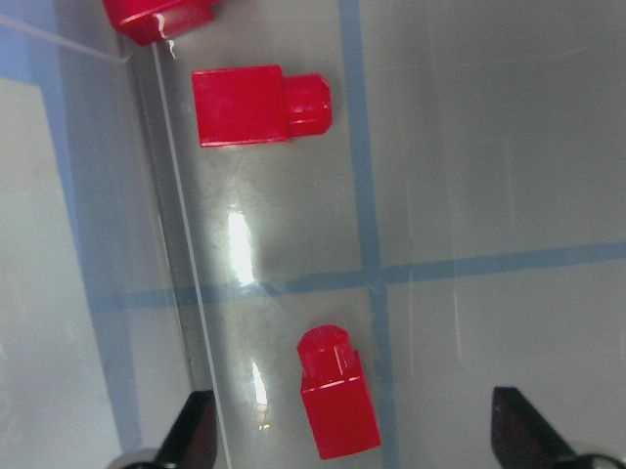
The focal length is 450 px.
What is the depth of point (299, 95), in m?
0.195
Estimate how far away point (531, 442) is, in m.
0.117
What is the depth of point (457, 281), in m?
0.239
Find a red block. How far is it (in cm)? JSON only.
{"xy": [334, 391], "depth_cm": 20.8}
